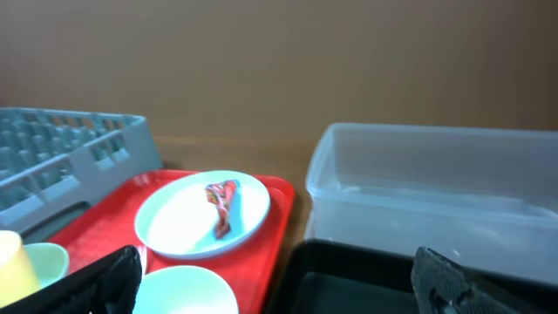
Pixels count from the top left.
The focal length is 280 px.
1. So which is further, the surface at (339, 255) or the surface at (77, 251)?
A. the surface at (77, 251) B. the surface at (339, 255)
A.
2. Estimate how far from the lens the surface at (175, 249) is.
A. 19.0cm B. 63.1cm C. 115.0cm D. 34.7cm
D.
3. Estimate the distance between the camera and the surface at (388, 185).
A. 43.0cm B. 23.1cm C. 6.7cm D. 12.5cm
A.
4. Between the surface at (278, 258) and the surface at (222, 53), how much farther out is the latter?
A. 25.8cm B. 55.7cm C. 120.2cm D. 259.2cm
A.
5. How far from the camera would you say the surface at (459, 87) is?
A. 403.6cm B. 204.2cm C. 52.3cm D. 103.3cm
C.
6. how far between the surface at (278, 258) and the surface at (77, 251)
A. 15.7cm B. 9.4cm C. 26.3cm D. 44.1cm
C.
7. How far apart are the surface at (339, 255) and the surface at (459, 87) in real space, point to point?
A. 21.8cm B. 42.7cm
B.
